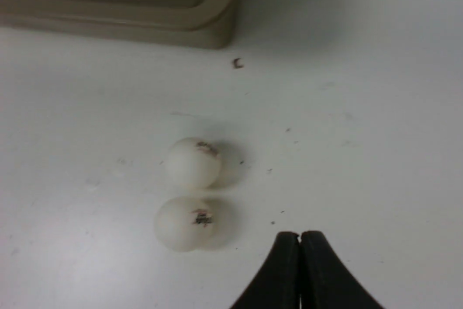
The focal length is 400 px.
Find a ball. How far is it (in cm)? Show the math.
Pixel: (183, 220)
Opposite edges: (153, 224), (212, 224)
Size in pixels = 212 - 153 = 59 px
Physical size ≈ 4.0 cm
Depth = focal length × physical size / size in pixels = 400 × 4.0 / 59 = 27.1 cm
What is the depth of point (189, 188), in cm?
29.0
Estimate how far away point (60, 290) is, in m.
0.304
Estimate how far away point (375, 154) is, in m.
0.305
